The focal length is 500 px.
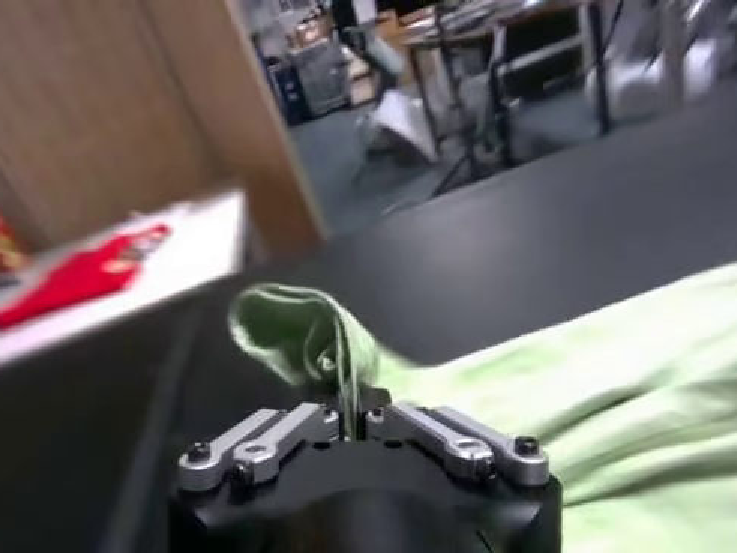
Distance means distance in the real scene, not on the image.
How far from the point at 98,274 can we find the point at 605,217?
0.72 m

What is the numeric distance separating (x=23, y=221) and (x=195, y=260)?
79.9 centimetres

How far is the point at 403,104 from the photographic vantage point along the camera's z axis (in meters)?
3.33

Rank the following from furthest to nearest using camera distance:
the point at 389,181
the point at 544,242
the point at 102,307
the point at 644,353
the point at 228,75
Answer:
the point at 389,181 → the point at 228,75 → the point at 102,307 → the point at 544,242 → the point at 644,353

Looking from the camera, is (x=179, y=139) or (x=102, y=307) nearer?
(x=102, y=307)

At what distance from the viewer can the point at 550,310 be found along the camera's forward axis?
1.221 ft

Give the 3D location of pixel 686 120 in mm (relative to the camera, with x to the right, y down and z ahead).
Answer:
(351, -172, 573)

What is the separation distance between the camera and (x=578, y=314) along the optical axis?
35.9 centimetres

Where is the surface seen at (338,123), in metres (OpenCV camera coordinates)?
(-0.340, -1.664, 5.391)

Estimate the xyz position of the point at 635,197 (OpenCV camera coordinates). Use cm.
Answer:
(24.3, -7.2, 47.1)

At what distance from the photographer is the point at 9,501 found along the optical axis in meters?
0.37

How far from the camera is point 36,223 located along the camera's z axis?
1216 mm

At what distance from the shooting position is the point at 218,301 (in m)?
0.57

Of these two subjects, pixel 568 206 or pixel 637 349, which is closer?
pixel 637 349

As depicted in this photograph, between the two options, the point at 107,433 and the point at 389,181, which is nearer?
the point at 107,433

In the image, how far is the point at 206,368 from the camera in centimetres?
44.9

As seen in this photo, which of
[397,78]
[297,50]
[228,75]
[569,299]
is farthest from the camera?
[297,50]

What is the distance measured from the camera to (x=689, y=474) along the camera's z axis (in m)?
0.26

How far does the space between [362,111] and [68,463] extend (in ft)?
17.95

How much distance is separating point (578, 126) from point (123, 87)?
2.56 m

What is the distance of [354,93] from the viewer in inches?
232.18

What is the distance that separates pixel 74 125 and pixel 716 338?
136.2 centimetres

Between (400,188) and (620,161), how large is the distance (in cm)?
256.4
